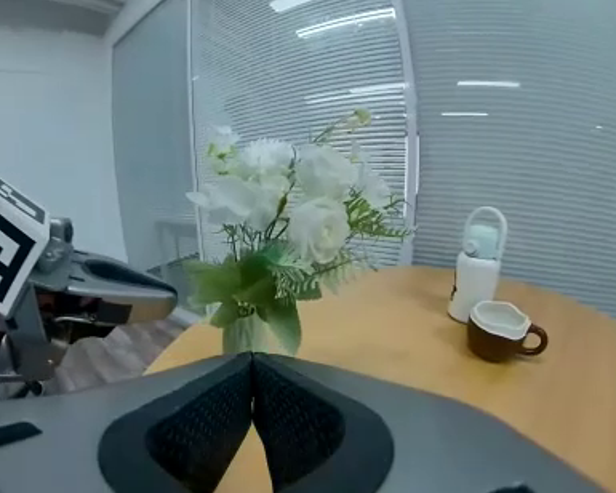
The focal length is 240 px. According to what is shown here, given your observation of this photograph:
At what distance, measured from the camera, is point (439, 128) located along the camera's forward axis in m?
0.74

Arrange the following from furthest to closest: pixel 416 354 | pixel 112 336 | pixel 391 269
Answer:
pixel 112 336 → pixel 391 269 → pixel 416 354

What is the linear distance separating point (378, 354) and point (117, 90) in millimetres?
2358

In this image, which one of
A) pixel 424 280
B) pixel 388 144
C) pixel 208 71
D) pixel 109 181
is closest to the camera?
pixel 424 280

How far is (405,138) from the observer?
2.613 ft

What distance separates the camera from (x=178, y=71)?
1.08 m

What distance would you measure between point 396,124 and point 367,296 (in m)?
0.61

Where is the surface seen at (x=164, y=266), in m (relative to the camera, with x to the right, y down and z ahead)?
(-1.036, 0.153, 1.551)

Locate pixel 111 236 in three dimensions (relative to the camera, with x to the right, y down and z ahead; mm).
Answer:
(-1723, -86, 1696)

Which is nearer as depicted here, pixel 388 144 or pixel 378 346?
pixel 378 346

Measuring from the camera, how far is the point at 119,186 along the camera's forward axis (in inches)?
62.51

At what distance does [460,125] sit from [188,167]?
129.3 centimetres

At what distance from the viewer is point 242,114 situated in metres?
1.01

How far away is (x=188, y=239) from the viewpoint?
1.37 m

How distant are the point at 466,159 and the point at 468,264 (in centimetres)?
50.3

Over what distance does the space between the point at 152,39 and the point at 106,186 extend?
1.26 m

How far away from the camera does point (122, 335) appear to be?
1.32 meters

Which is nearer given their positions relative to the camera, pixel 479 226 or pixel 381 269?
pixel 479 226

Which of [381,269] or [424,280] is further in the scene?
[381,269]

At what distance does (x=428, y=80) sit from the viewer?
0.71 meters

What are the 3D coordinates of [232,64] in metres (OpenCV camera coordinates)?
(-0.326, -0.879, 0.955)

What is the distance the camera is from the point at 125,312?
0.16 metres

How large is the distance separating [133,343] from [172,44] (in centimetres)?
195.7
